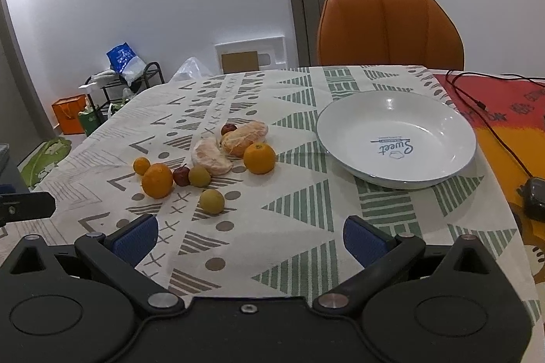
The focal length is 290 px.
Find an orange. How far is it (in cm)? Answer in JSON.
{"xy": [259, 158], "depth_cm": 34.2}
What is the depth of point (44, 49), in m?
2.094
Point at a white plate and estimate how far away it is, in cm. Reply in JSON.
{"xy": [399, 140], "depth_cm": 34.9}
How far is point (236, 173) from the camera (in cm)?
36.3
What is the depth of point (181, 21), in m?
1.811
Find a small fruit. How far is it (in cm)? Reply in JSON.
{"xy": [211, 200], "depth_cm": 30.3}
